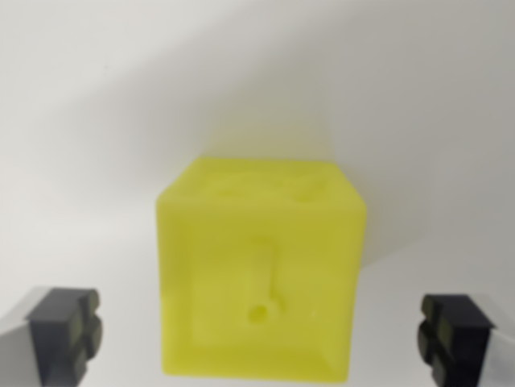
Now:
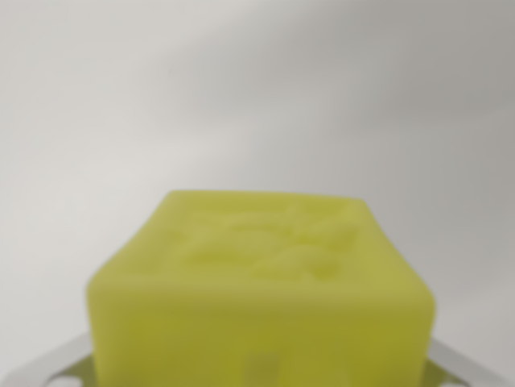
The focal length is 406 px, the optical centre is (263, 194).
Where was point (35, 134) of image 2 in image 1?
out of view
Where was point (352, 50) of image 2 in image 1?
[408, 34]
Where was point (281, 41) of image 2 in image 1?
[289, 19]
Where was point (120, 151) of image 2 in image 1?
[31, 197]
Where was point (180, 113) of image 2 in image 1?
[125, 137]
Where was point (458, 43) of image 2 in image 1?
out of view
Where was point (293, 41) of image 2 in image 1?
[310, 19]
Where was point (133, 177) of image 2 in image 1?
[55, 238]
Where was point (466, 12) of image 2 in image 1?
out of view
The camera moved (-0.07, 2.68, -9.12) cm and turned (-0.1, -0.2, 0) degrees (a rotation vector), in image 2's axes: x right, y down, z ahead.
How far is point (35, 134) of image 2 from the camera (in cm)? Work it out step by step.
In image 1: out of view, so can't triangulate
Depth: about 24.3 cm
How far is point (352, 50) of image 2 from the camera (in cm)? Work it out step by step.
In image 1: (408, 34)
Lens distortion: small
Without the rotation = (408, 34) rotated by (0.1, 0.2, 0) degrees = (410, 33)
Disparity in x = 410 - 352 = 58 px
Pixels from centre = 410 - 263 = 147 px
Depth = (focal length * move right - pixels from centre * move ahead) / disparity = (406 * (-0.07) - 147 * (-9.12)) / 58 = (-28.42 - (-1340.64)) / 58 = 1312.22 / 58 = 22.6 cm
